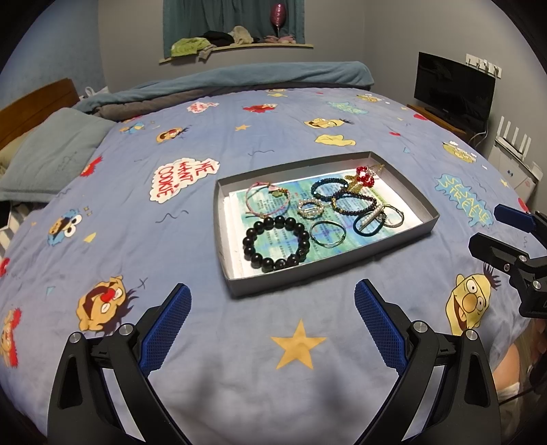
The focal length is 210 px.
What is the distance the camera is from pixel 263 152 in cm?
43.5

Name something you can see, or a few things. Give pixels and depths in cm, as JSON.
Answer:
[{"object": "shallow grey cardboard tray", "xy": [224, 218], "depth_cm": 29.6}, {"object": "blue cartoon-print bed", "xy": [239, 383], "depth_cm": 15.3}]

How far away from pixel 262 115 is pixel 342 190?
463 millimetres

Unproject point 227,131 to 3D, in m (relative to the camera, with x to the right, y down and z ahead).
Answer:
(-0.133, -0.271, 0.549)

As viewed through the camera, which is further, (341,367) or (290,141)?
(290,141)

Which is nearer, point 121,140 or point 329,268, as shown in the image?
point 329,268

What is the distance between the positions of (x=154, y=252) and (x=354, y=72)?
1.347 m

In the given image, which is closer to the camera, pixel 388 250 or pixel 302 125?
pixel 388 250

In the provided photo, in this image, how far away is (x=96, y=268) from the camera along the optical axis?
23.9cm

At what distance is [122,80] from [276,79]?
1.780m

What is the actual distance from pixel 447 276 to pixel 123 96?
4.734 feet

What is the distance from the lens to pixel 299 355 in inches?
6.81

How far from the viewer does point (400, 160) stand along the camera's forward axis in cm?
39.7

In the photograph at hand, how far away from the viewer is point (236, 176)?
0.327 metres

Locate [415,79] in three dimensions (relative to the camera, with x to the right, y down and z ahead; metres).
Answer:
(1.243, -1.279, 1.185)

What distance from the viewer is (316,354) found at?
0.173 m

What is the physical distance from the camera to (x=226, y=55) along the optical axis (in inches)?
61.84

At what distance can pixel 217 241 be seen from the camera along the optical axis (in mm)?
233
